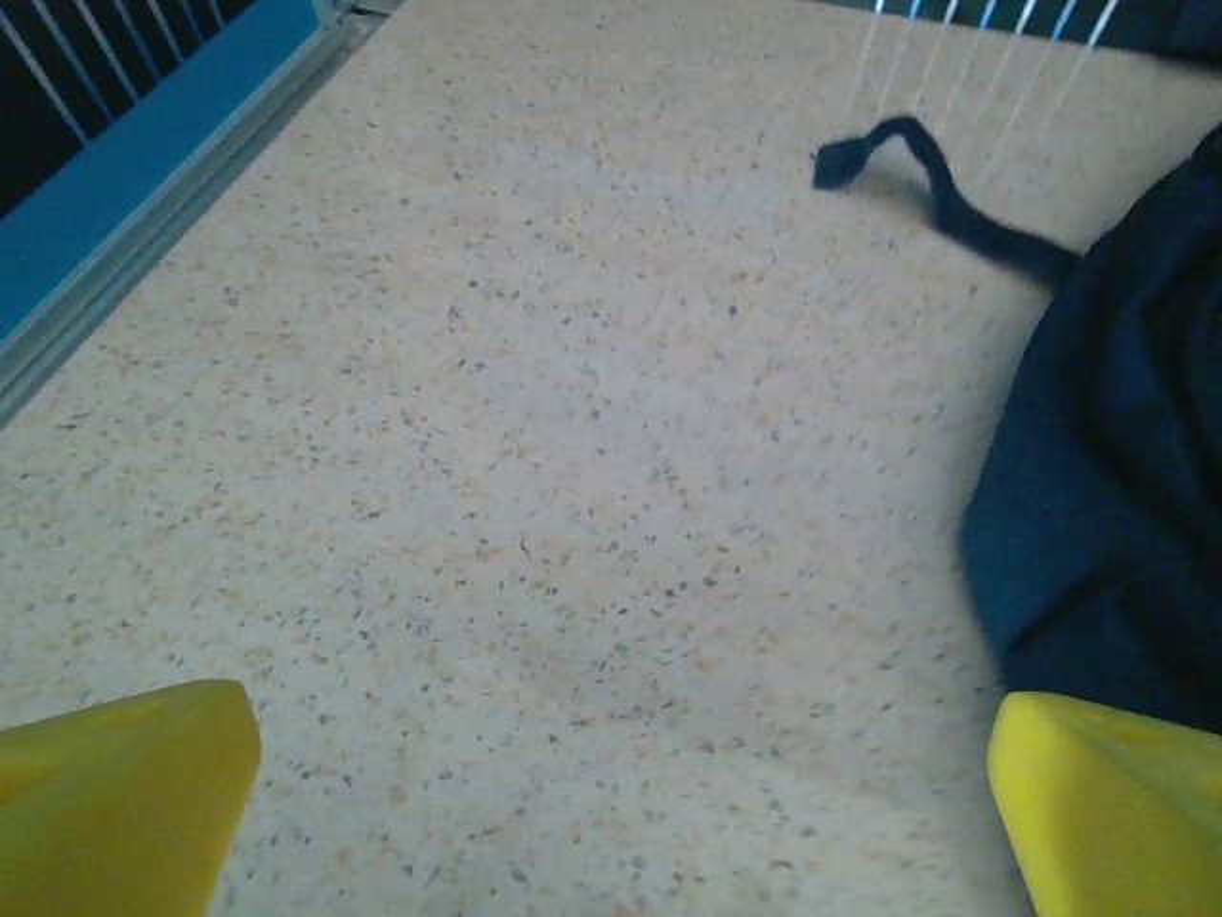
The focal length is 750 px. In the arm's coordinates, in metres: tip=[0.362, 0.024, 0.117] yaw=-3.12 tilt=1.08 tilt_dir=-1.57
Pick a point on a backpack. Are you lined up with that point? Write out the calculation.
Backpack: at (1125, 497)
Going straight down, the gripper lands at: (603, 847)
Offset right in the picture ≈ 0.126 m
Offset up in the picture ≈ 0.071 m
Picture right, in the arm's axes = (cos(yaw), sin(yaw)) = (cos(-3.12), sin(-3.12)) = (-1.000, -0.022)
Picture up, in the arm's axes = (-sin(yaw), cos(yaw)) = (0.022, -1.000)
Move = offset right * picture right + offset up * picture up = 0.126 * (-1.000, -0.022) + 0.071 * (0.022, -1.000) = (-0.124, -0.074) m
New position = tip + move = (0.362, 0.024) + (-0.124, -0.074) = (0.238, -0.050) m
Distance to move = sqrt((-0.124)^2 + (-0.074)^2) = 0.144 m
Lined up (within 0.02 m)? 0.144 >= 0.02, so no
